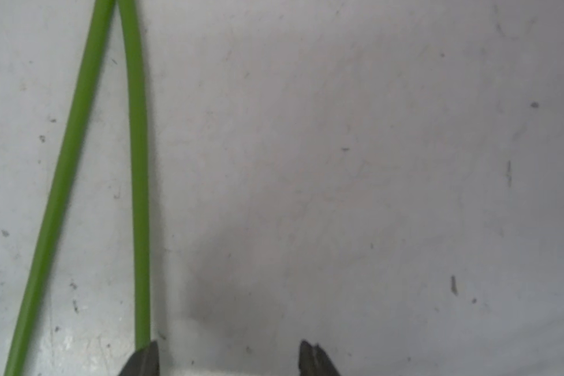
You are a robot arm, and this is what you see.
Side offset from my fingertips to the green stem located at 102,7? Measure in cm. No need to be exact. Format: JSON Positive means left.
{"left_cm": 4}
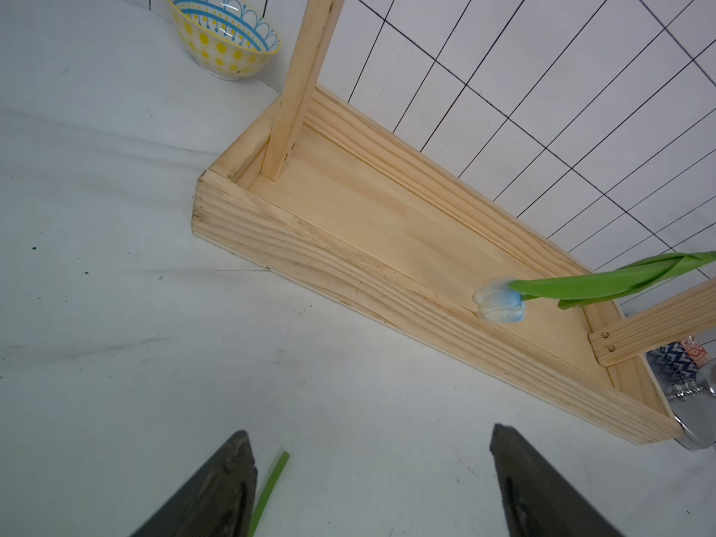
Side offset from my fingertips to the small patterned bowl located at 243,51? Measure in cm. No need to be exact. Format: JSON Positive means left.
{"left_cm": 12}
